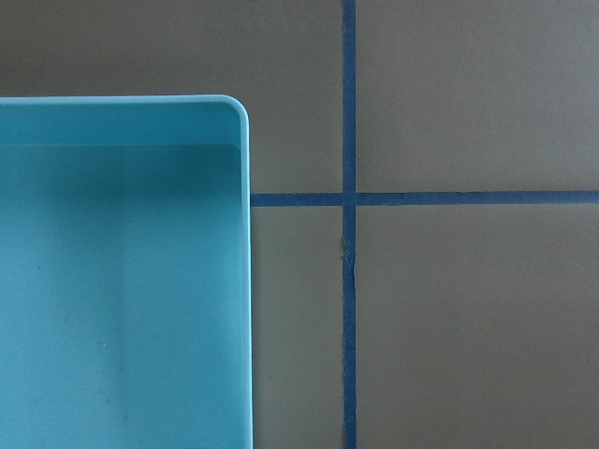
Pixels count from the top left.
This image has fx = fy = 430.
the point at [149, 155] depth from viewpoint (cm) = 33
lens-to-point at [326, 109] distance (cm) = 34
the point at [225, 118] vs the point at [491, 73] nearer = point at [225, 118]
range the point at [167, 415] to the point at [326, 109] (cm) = 27
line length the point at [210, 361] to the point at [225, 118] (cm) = 19
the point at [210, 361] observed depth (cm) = 34
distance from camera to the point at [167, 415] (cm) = 34
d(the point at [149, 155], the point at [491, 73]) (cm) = 28
